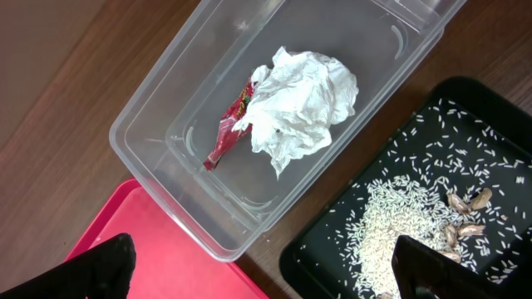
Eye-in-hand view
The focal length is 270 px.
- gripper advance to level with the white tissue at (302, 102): 0.216 m
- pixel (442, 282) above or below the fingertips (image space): below
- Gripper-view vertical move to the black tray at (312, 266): down
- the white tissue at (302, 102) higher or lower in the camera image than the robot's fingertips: higher
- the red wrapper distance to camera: 0.328 m
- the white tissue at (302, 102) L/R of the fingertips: right
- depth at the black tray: 0.314 m
